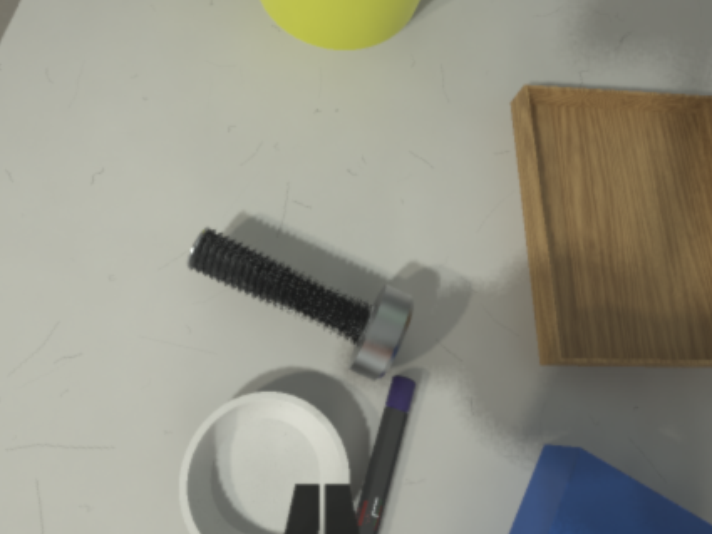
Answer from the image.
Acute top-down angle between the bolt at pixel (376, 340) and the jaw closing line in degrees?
24 deg
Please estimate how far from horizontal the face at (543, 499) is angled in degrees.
90 deg
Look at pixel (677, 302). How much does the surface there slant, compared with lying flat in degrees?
0 deg
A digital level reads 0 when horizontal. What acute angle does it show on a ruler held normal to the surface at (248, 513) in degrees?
90 deg
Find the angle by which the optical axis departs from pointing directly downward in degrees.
17 deg
